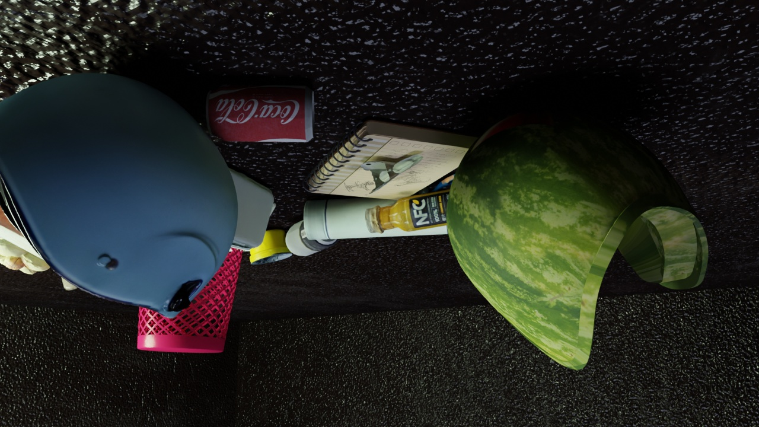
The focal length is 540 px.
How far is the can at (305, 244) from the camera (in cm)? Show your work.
Edges: (290, 227), (326, 248)
Physical size parallel to the image plane ≈ 7.7 cm
Size in pixels = √((326 − 290)² + (248 − 227)²) = 42 px
Depth = focal length × physical size / size in pixels = 540 × 7.7 / 42 = 99.0 cm
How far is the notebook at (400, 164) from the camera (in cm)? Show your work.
Edges: (305, 186), (475, 138)
Physical size parallel to the image plane ≈ 23.1 cm
Size in pixels = √((475 − 305)² + (186 − 138)²) = 177 px
Depth = focal length × physical size / size in pixels = 540 × 23.1 / 177 = 70.5 cm
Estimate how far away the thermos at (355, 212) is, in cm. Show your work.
Edges: (304, 232), (446, 225)
Physical size parallel to the image plane ≈ 22.8 cm
Size in pixels = √((446 − 304)² + (232 − 225)²) = 142 px
Depth = focal length × physical size / size in pixels = 540 × 22.8 / 142 = 86.7 cm
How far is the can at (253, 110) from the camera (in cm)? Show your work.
Edges: (205, 111), (313, 113)
Physical size parallel to the image plane ≈ 10.3 cm
Size in pixels = √((313 − 205)² + (113 − 111)²) = 108 px
Depth = focal length × physical size / size in pixels = 540 × 10.3 / 108 = 51.5 cm
